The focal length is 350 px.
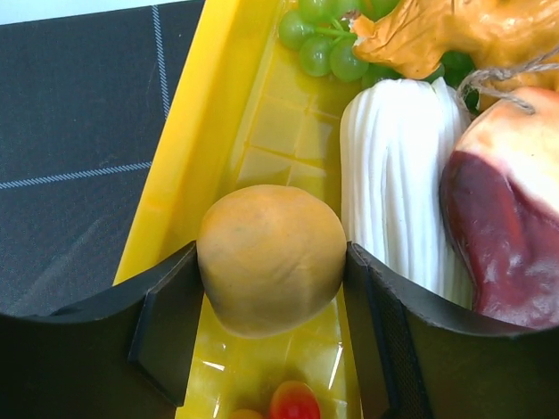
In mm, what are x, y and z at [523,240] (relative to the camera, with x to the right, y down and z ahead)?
(83, 10, 117)

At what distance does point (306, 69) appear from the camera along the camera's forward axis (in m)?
0.17

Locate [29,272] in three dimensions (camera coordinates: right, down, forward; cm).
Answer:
(-12.6, 3.2, 17.5)

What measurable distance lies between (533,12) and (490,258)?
8.7 centimetres

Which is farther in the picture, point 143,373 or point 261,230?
point 261,230

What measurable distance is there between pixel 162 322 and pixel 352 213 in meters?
0.10

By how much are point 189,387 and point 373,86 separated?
16.4 cm

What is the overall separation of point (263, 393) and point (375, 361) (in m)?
0.09

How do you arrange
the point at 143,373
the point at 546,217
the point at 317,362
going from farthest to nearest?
the point at 317,362 > the point at 546,217 > the point at 143,373

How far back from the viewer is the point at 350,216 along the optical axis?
158 millimetres

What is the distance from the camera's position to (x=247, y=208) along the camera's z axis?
0.404ft

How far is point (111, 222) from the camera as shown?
0.584ft

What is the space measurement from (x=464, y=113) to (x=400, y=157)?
2.9 cm

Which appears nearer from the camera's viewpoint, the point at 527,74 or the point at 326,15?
the point at 527,74

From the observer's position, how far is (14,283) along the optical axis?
0.17m

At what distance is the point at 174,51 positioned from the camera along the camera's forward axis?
0.18m

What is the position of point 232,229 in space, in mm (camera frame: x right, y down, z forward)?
(-16, 7, 120)

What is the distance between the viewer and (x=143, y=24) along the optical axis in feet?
0.60

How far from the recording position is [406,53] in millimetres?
136

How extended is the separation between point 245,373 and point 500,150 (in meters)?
0.15

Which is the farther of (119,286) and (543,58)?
(543,58)

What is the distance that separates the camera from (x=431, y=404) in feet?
0.22

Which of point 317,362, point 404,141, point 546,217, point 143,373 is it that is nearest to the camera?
point 143,373
